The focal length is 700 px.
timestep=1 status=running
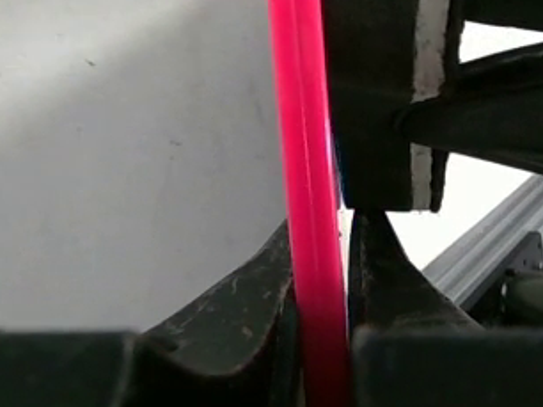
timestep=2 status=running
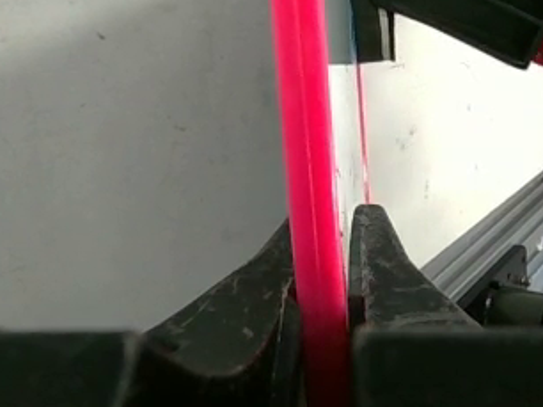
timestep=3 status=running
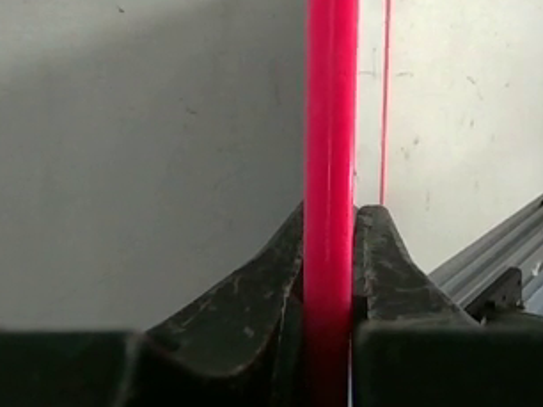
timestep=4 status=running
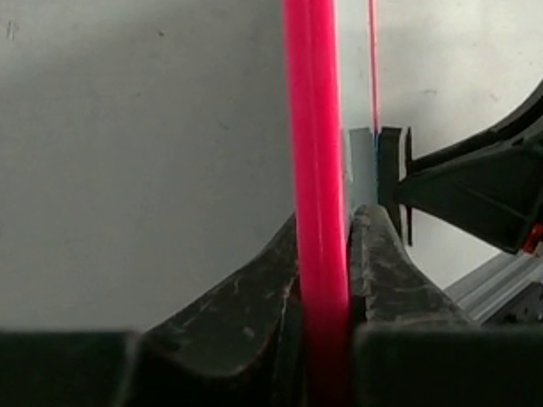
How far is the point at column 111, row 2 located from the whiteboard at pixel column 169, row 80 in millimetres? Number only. 44
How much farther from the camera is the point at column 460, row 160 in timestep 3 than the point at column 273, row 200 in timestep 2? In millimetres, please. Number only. 175
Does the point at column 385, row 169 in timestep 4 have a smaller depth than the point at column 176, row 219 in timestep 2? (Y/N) N.
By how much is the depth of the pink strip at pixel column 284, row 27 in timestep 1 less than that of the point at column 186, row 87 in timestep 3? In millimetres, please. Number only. 232
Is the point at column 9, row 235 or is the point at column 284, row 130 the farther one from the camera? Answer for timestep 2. point at column 9, row 235
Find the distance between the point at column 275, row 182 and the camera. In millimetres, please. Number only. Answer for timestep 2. 383
